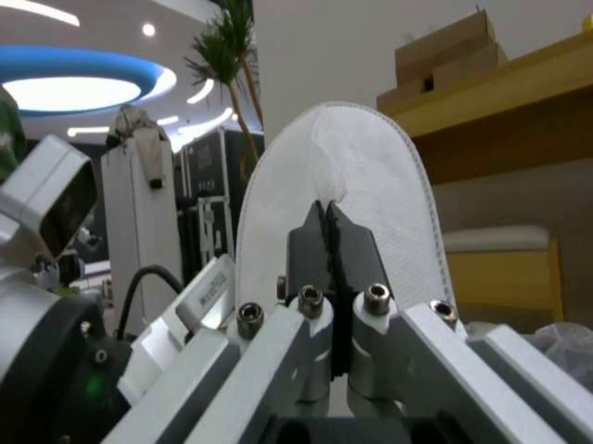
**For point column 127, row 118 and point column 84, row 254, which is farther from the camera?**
point column 84, row 254

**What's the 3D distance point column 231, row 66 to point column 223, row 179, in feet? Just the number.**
2.5

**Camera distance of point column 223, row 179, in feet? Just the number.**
9.2

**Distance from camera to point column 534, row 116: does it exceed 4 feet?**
no

